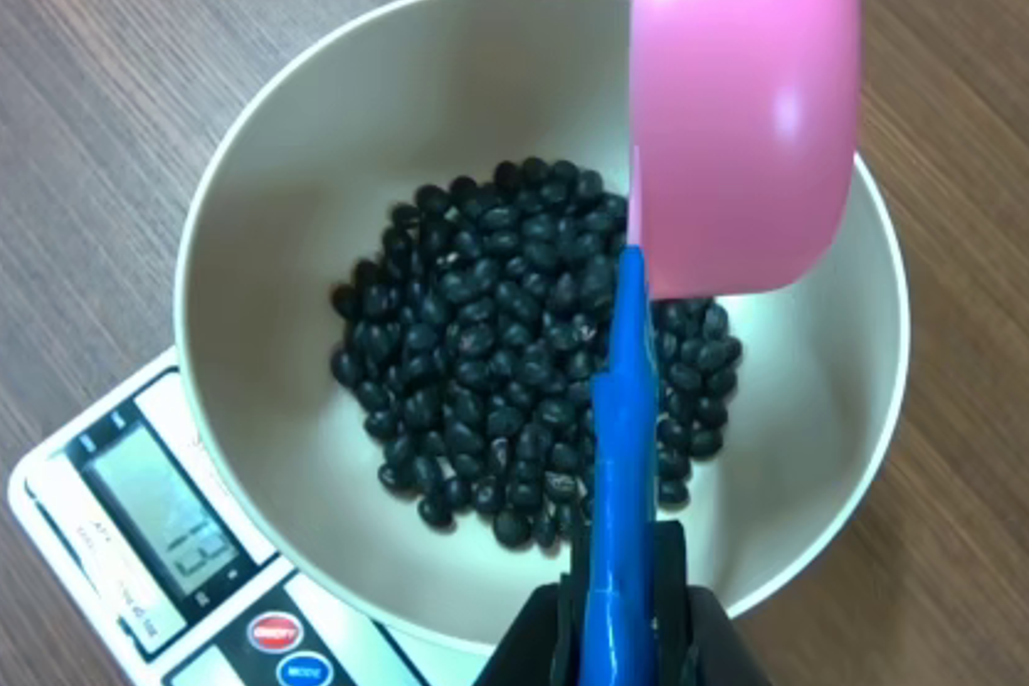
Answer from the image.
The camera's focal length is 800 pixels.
Of the two upright gridlines in a rule-of-thirds overlay, which one, right or left, is more distant from the display @ (x=149, y=489)? right
Drag the display @ (x=149, y=489) horizontally toward the nearest side edge of the frame. Which of its sides is at the back, right or left? right
